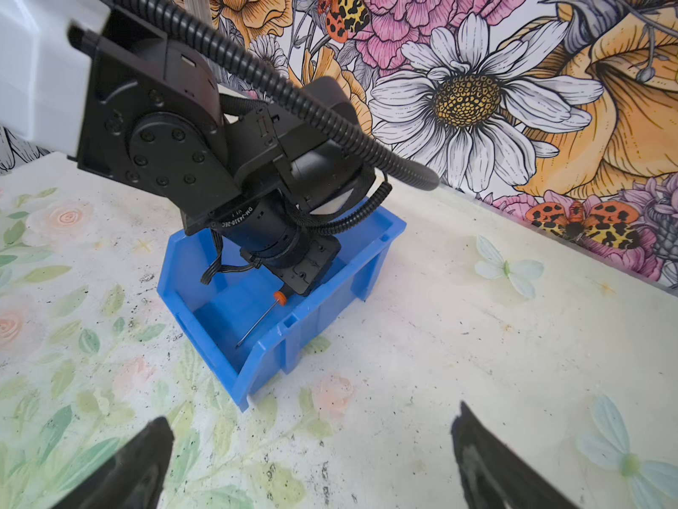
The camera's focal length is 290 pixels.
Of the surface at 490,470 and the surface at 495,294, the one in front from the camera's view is the surface at 490,470.
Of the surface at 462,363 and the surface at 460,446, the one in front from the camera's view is the surface at 460,446.
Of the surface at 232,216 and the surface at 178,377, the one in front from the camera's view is the surface at 232,216.
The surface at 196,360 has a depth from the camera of 30.6 centimeters.
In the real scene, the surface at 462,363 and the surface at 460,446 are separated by 29.5 centimeters, point to point.
